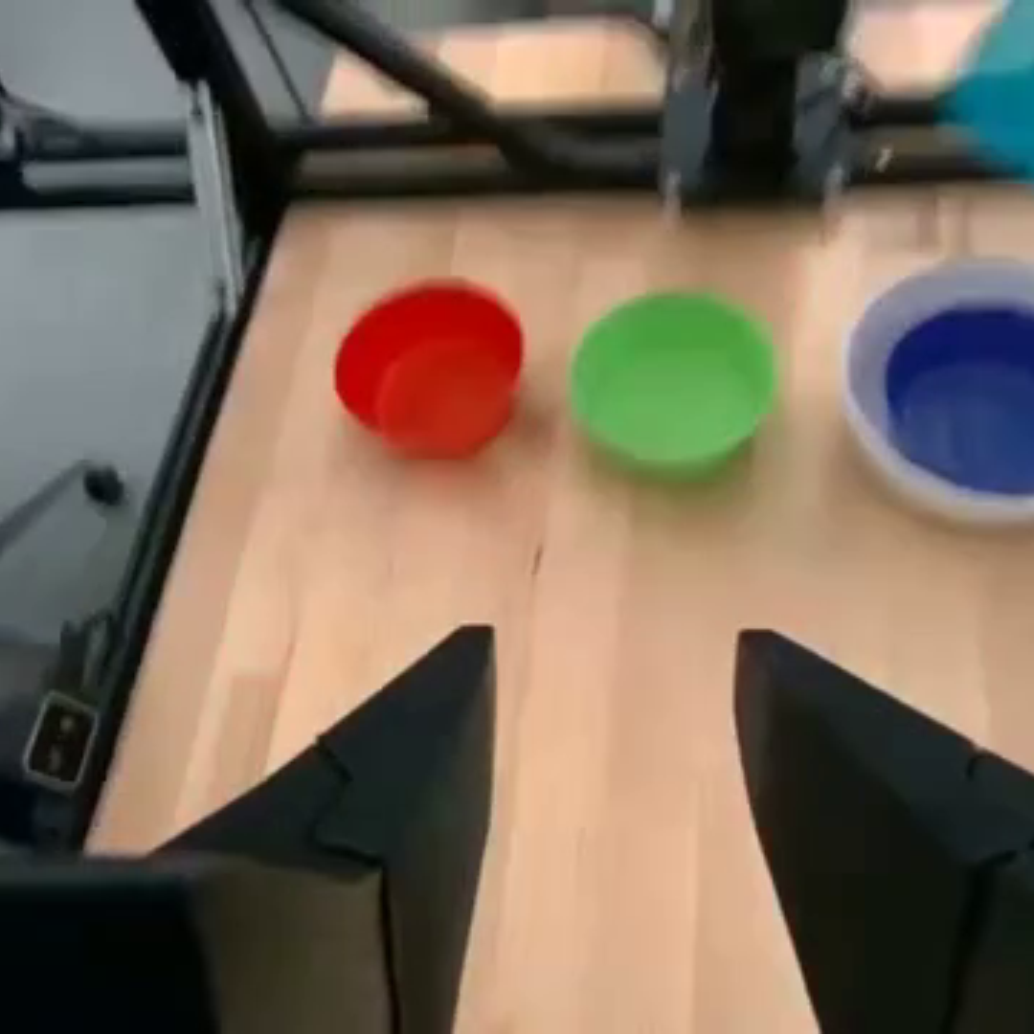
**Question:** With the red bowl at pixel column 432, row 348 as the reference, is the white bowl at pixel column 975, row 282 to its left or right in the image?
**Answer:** right

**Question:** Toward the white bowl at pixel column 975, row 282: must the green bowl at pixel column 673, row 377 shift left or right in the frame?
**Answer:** right

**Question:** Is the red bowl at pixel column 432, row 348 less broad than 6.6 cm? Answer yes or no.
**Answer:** no

